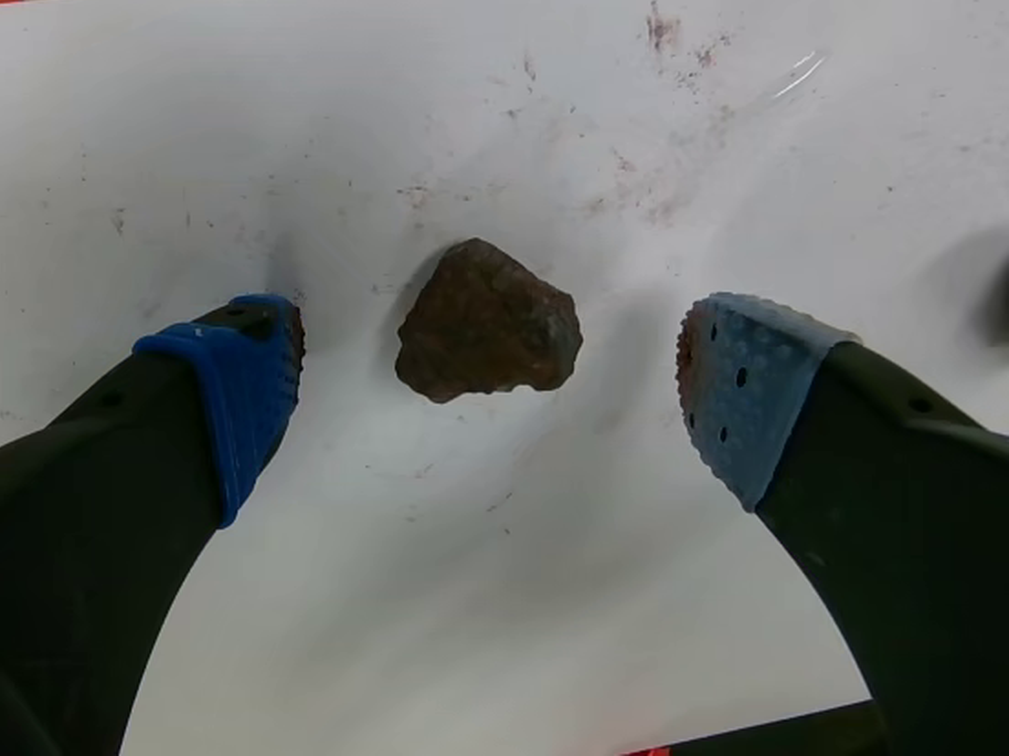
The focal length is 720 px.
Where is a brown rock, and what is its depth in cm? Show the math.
Position in the image: (487, 327)
Opposite edges: (420, 296), (560, 385)
Span in pixels = sqrt((560 - 420)^2 + (385 - 296)^2) = 166 px
True span: about 2.5 cm
Distance = focal length * true span / span in pixels = 720 * 2.5 / 166 = 10.8 cm
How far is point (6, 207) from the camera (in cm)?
10.1
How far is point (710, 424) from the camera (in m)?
0.113
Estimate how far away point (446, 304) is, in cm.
10.9
